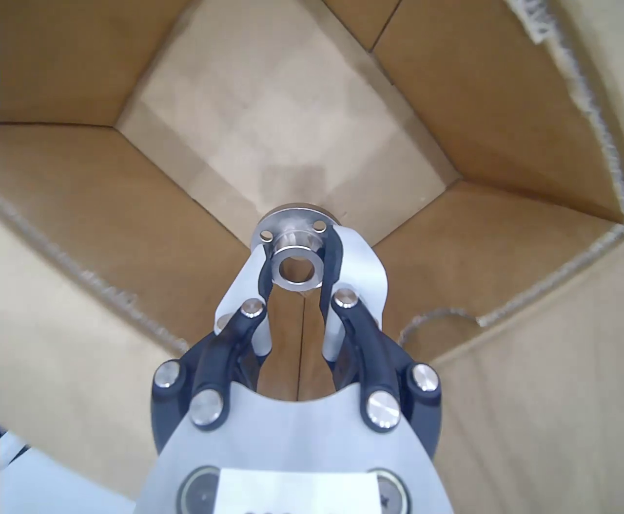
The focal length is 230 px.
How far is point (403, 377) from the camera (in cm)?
7.0
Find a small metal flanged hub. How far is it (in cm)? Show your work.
Pixel: (295, 229)
Endpoints: (280, 286), (301, 204)
Size in the image = √((301 − 280)² + (286 − 204)²) = 85 px
True size ≈ 4.9 cm
Depth = focal length × true size ÷ size in the image = 230 × 4.9 ÷ 85 = 13.3 cm
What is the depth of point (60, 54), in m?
0.135
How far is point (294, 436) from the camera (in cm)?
5.3
